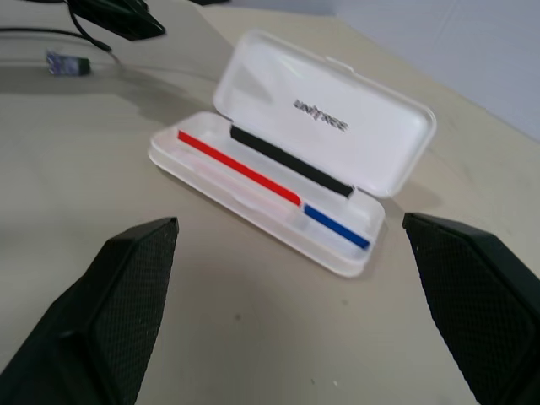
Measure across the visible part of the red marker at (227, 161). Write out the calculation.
Real size ≈ 12.3 cm
Endpoints: (178, 133), (300, 202)
Apparent size = sqrt((300 - 178)^2 + (202 - 133)^2) = 140 px
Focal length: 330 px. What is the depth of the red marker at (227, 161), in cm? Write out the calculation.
Depth = focal length * real size / apparent size = 330 * 12.3 / 140 = 29.0 cm
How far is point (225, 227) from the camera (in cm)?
23.4
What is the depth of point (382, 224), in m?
0.277
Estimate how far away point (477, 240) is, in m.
0.072
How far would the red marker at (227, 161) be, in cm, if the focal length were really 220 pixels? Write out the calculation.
Depth = focal length * real size / apparent size = 220 * 12.3 / 140 = 19.3 cm
